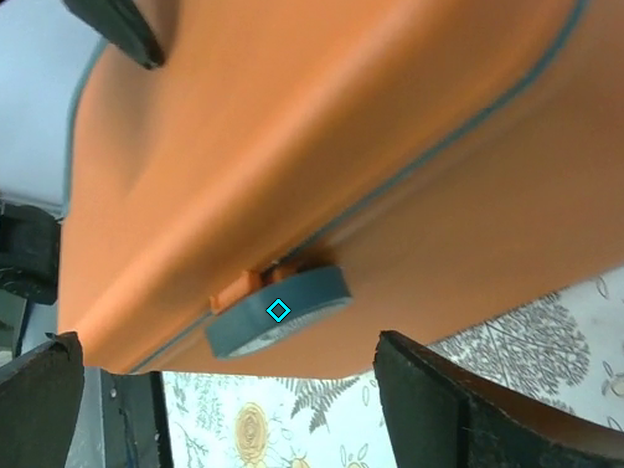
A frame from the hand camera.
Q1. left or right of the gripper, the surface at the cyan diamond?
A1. Right.

